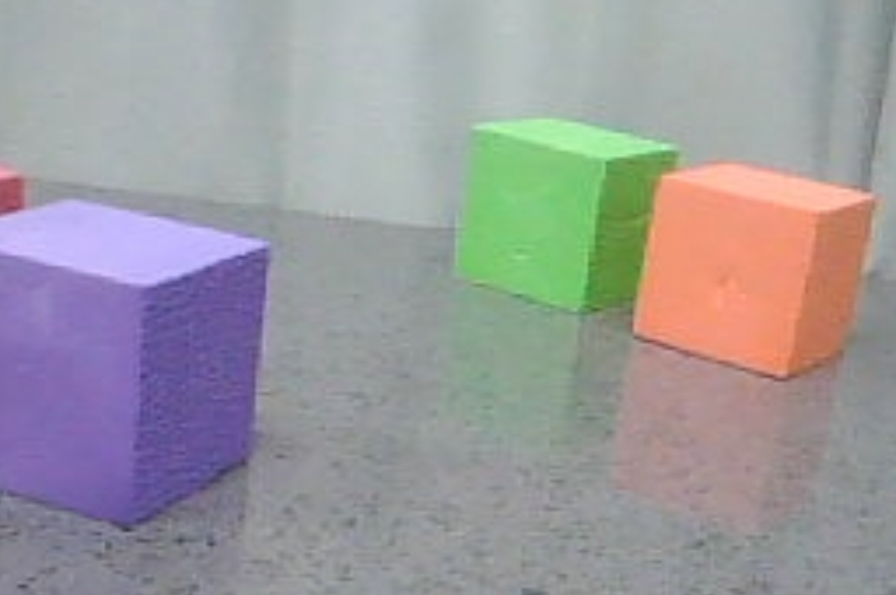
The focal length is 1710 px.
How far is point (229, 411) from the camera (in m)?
0.445
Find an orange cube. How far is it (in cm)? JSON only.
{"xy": [754, 267], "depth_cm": 59.8}
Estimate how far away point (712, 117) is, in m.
0.752
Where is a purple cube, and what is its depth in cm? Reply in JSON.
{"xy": [99, 320], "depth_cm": 39.6}
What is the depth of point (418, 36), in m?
0.741
